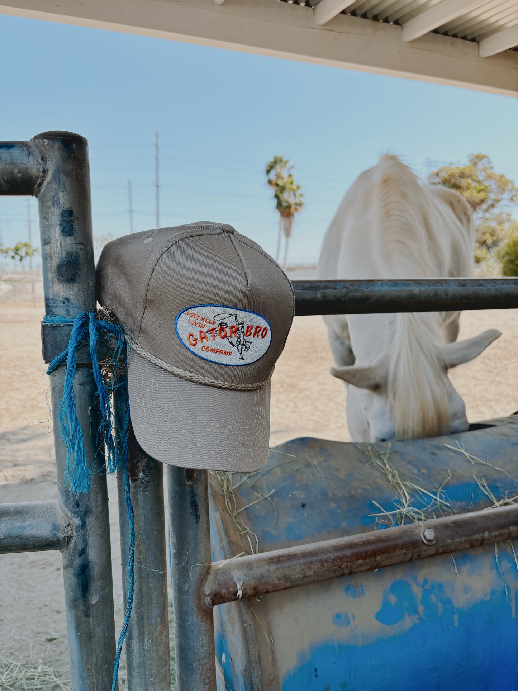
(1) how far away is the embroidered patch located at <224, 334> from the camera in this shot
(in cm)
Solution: 77.3 centimetres.
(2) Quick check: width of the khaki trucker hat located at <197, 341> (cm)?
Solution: 17.7 centimetres.
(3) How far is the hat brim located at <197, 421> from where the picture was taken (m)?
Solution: 0.777 metres.
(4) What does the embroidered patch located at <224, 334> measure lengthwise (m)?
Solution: 0.104 metres.
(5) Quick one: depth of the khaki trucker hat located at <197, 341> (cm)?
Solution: 76.8 centimetres.
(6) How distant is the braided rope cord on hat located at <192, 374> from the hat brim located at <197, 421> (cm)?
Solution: 5.0 centimetres.
